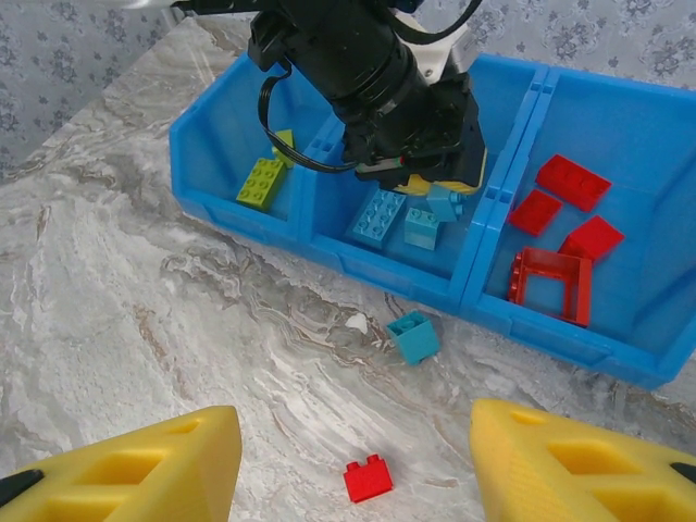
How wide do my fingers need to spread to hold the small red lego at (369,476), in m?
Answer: I'd say 0.031 meters.
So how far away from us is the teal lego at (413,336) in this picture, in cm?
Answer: 35.5 centimeters.
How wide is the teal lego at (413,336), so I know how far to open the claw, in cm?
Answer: Close to 3.5 centimeters.
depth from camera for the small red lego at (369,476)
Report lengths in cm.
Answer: The depth is 29.9 centimeters.
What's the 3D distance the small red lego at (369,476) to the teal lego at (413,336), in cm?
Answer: Close to 11.3 centimeters.
